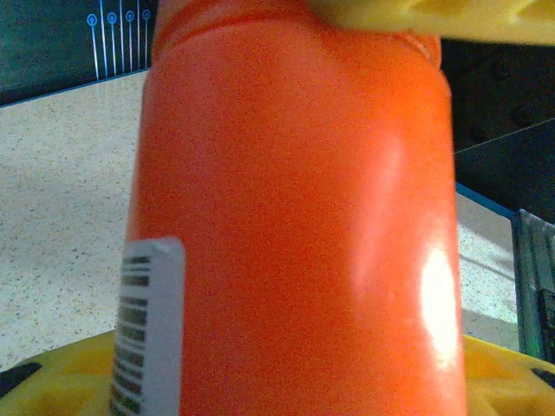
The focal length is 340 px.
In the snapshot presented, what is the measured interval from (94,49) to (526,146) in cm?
74.5

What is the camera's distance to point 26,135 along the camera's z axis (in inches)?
16.41

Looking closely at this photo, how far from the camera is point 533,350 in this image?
1.277 ft

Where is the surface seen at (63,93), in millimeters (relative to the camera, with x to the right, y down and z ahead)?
(-321, -172, 502)

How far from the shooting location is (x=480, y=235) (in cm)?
53.5

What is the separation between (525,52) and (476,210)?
0.58 m

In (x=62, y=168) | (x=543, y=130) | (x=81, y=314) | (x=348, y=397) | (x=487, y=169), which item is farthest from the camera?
(x=487, y=169)

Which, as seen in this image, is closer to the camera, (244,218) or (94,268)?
(244,218)

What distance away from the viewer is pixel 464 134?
4.55 inches

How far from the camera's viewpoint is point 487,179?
2.079ft

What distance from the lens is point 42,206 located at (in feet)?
1.14

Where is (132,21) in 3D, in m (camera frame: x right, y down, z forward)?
(-0.250, -0.321, 0.576)

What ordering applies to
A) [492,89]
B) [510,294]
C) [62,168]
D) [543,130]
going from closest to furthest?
[492,89] < [62,168] < [510,294] < [543,130]

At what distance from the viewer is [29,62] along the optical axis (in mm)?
468

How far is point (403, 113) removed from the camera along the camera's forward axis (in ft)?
0.17

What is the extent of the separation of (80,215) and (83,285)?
89 millimetres

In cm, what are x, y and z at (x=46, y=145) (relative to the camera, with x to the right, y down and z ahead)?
(-28.6, -7.7, 41.4)

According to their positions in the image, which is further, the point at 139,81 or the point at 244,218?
the point at 139,81

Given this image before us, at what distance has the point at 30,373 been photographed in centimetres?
6.0

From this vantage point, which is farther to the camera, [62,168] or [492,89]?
[62,168]

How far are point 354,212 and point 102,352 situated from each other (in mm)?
59

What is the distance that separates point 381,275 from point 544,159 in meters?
0.70

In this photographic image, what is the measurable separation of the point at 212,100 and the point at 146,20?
2.226 ft
